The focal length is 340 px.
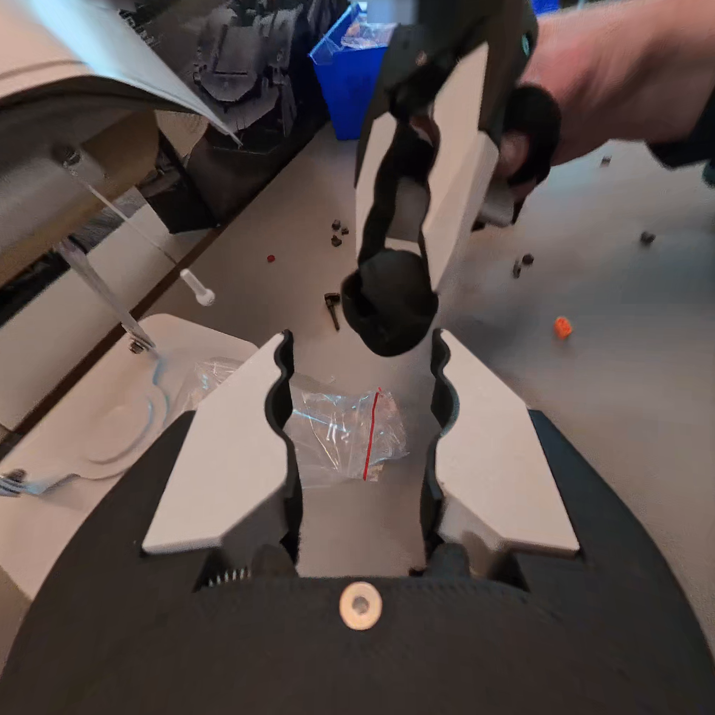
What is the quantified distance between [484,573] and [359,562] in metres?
0.16

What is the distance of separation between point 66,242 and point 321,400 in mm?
182

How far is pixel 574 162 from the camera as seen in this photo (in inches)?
15.06

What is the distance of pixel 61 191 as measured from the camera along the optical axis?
0.17 meters

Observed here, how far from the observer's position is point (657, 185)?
0.34 meters

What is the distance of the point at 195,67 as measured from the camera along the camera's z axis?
1.197 feet

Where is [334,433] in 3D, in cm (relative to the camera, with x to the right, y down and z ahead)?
(-1.6, 5.7, 24.9)

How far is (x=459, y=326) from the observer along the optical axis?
286 mm

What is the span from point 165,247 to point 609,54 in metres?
0.45

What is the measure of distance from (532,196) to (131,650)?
17.12 inches

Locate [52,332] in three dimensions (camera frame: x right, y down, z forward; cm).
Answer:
(-33.7, -2.6, 38.7)

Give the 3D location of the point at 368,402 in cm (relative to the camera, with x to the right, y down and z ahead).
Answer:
(0.9, 3.6, 25.8)

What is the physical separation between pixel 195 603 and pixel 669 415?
27.7 centimetres

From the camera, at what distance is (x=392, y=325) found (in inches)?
5.97

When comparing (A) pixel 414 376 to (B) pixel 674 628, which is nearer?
(B) pixel 674 628

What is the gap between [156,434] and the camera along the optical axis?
0.27 metres

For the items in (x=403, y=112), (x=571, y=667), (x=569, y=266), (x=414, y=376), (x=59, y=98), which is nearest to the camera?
(x=571, y=667)

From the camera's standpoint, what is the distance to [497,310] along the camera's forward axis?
287mm

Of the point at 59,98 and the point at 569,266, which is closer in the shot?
the point at 59,98

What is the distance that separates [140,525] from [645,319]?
1.074 feet

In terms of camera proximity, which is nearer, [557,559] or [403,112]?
[557,559]

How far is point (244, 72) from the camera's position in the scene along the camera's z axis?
41.3 centimetres

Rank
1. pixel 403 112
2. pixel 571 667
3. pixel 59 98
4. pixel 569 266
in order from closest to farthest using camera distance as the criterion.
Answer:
pixel 571 667
pixel 59 98
pixel 403 112
pixel 569 266
